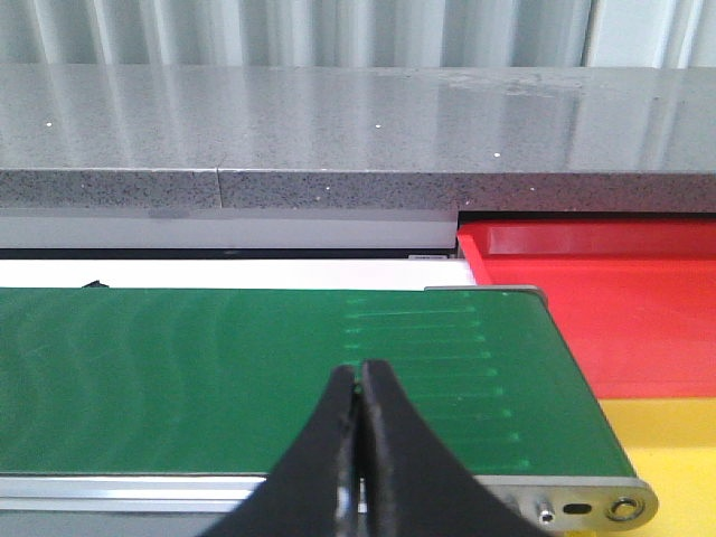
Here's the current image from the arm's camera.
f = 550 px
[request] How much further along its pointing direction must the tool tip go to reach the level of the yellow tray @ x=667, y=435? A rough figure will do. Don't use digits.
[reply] seventeen centimetres
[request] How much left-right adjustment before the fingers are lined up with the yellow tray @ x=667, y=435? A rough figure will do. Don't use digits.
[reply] right eighteen centimetres
